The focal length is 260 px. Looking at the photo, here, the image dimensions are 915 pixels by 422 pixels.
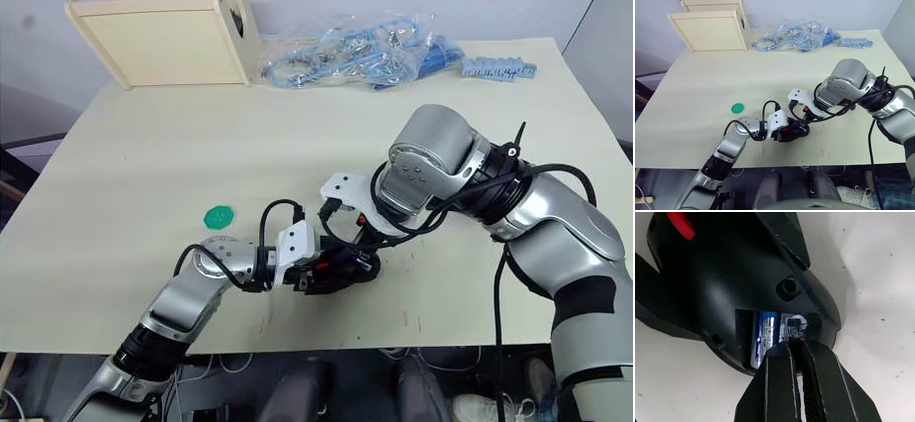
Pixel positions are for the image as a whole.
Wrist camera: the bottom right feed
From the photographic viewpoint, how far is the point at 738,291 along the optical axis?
10.9 cm

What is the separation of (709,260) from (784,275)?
33 millimetres

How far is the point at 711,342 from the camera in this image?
0.122 metres

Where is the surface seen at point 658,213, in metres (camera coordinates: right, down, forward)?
(-0.053, -0.047, 0.118)

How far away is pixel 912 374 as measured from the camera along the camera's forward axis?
12.7 cm

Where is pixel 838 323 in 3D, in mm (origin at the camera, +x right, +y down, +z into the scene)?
(29, 3, 120)

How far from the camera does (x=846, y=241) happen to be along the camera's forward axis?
0.120 m

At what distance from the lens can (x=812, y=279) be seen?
0.353 ft

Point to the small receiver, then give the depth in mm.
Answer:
[794, 328], 113 mm

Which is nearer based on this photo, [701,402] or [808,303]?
[808,303]

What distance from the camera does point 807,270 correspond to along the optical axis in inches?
4.23

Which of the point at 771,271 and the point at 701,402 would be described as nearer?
the point at 771,271

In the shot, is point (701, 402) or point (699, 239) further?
point (701, 402)

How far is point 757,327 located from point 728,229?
1.71 inches

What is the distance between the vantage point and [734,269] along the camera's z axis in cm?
10.8

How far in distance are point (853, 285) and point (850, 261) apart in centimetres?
1.1

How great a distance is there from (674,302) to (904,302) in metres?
0.106

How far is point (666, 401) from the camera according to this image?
16.7cm
